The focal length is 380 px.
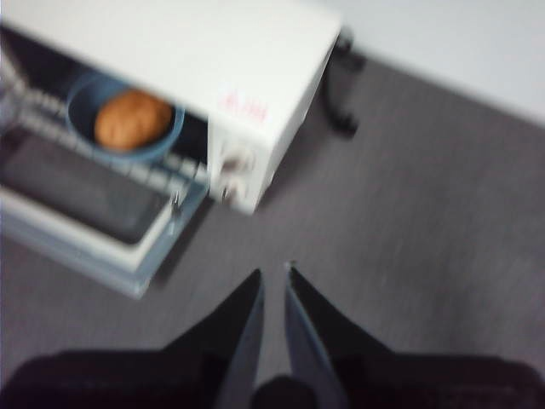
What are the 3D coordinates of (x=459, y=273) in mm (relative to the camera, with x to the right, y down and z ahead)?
(264, 103, 565)

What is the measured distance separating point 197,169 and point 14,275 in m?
0.245

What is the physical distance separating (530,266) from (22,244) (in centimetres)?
71.2

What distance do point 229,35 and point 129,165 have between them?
0.763 ft

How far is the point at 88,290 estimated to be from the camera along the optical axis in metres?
0.461

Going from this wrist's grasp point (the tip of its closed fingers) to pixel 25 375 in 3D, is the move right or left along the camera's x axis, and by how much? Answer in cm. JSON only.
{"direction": "left", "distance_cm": 3.5}

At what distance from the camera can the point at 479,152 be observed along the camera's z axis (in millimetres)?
667

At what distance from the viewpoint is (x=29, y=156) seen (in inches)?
20.21

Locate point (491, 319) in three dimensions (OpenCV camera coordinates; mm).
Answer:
(300, 164, 546)

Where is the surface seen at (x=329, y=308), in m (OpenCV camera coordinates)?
(0.013, 0.028, 0.101)

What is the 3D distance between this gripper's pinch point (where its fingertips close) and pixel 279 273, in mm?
387

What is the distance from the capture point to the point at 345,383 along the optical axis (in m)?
0.069

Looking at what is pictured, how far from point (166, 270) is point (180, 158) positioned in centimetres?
14.5

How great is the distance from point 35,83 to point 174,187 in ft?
0.701

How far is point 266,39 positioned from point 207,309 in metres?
0.322

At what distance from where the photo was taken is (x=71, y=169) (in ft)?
1.698

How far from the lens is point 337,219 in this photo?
56.4 centimetres

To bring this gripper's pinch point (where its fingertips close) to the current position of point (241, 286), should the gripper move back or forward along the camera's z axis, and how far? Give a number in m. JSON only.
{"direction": "back", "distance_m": 0.023}

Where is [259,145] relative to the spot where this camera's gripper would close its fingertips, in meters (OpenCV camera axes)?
(-0.019, -0.081, 0.229)

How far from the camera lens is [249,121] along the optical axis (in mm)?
354

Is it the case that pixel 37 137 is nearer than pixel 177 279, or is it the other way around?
pixel 177 279

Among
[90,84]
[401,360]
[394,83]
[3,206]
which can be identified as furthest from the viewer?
[394,83]

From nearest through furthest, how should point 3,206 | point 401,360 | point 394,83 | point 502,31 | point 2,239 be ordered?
point 401,360
point 3,206
point 2,239
point 502,31
point 394,83

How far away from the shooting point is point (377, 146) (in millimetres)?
631

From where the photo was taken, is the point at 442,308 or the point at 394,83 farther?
the point at 394,83

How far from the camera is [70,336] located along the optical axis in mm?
438
